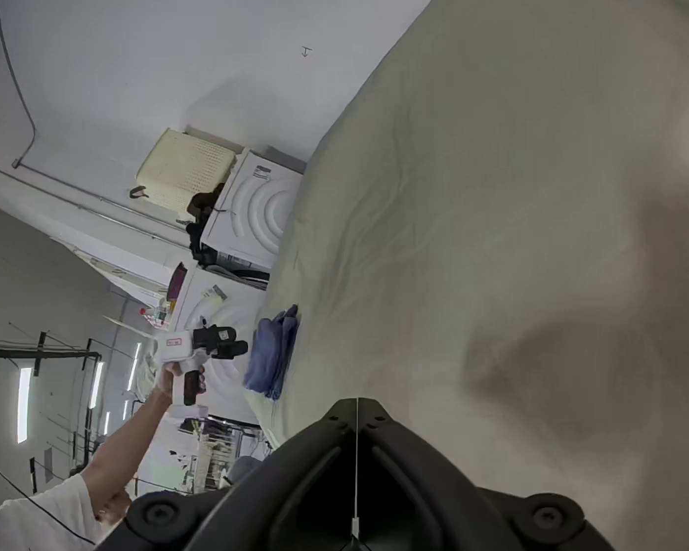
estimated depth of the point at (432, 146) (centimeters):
27
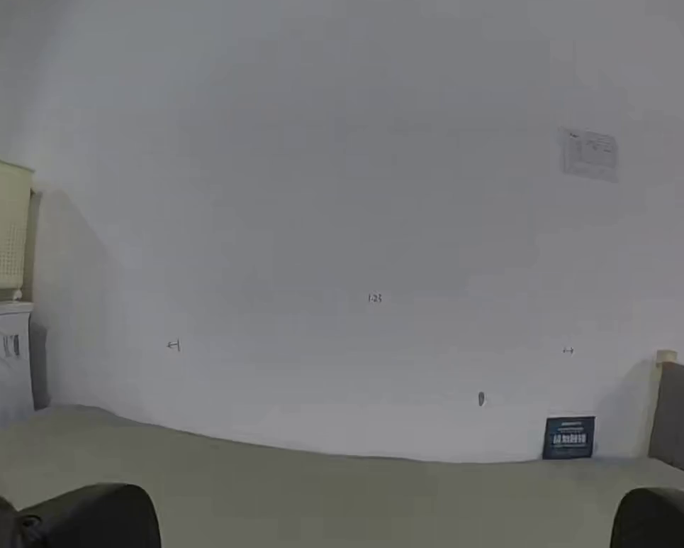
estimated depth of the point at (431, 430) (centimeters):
112
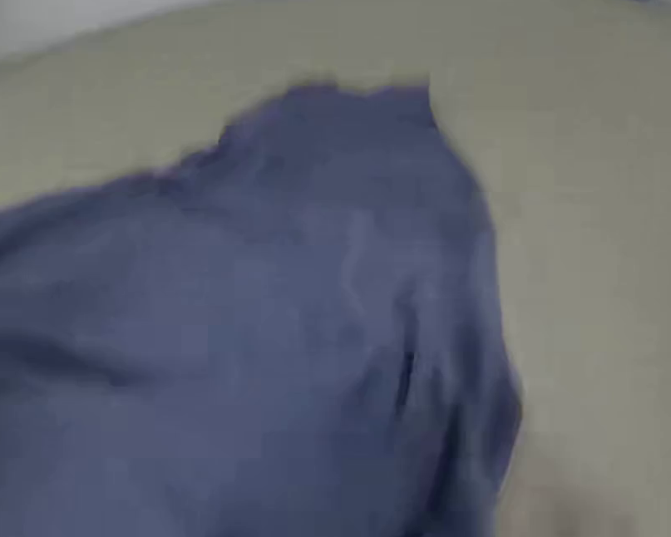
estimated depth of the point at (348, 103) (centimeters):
29
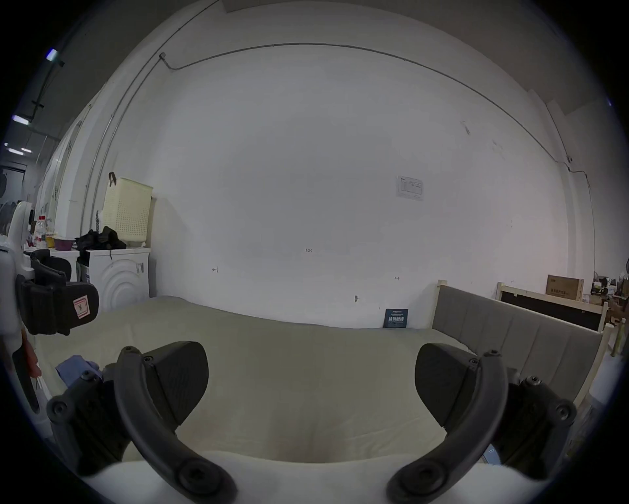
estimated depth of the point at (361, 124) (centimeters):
115
